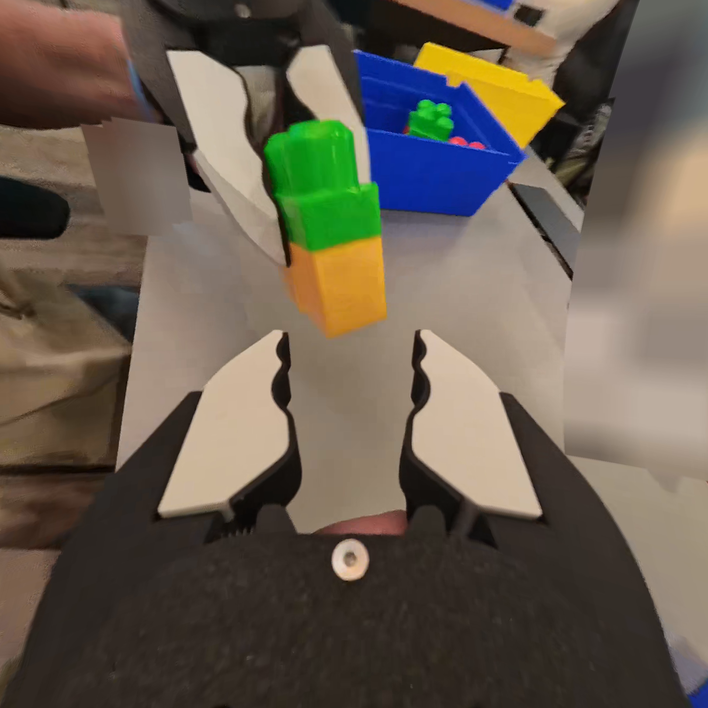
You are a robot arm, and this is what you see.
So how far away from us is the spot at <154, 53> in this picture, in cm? 11.9 cm
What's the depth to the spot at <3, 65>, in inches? 8.1 in
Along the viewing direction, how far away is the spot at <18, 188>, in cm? 31.9 cm
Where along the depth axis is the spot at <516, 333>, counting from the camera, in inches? 14.9 in
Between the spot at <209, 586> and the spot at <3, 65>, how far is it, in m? 0.361 m
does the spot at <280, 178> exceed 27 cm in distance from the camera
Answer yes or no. No
